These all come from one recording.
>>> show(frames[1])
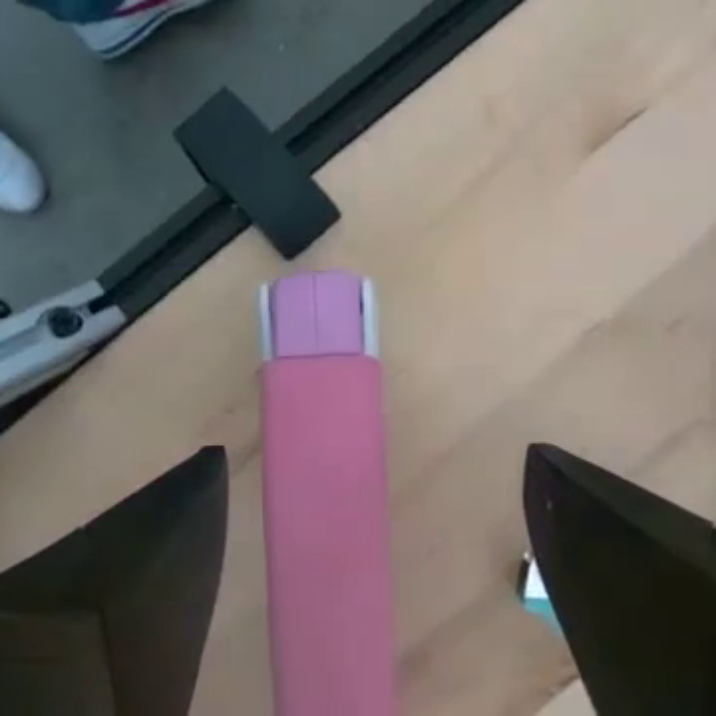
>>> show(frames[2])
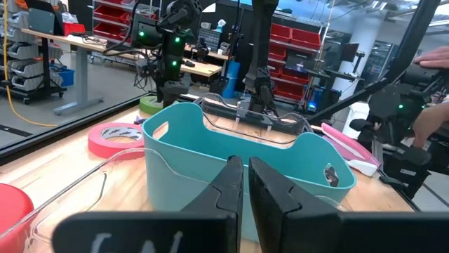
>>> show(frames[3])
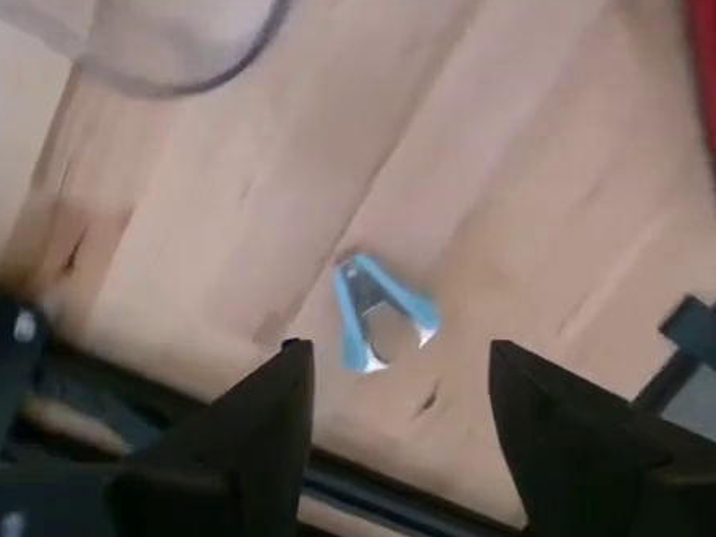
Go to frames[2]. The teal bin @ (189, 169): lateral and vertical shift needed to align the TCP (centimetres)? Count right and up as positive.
-4.9, -6.4
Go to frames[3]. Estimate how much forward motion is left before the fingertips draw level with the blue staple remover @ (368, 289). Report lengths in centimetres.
13.7
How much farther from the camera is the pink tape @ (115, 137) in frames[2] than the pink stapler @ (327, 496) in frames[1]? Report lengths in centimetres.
28.2
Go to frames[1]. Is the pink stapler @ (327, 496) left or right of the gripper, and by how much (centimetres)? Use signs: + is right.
-0.9
